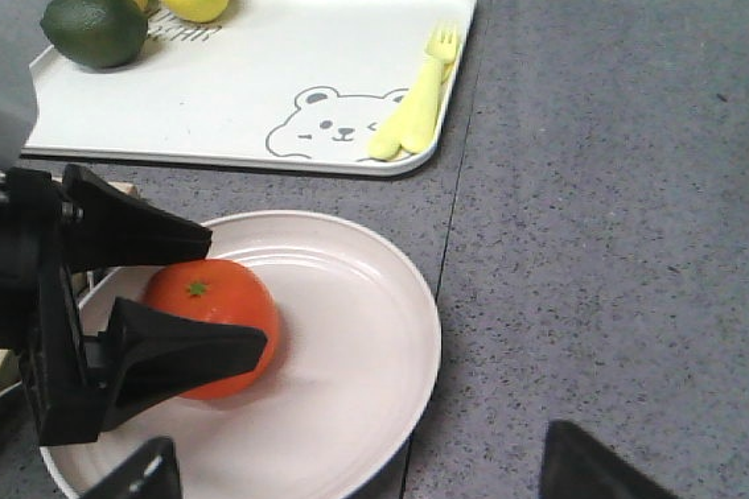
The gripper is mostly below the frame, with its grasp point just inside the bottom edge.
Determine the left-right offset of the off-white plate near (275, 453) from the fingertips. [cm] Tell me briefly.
Roughly 4.1 cm left.
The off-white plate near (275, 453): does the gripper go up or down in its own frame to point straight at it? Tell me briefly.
It's down.
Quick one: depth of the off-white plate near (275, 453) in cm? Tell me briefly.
It's about 30.3 cm away.
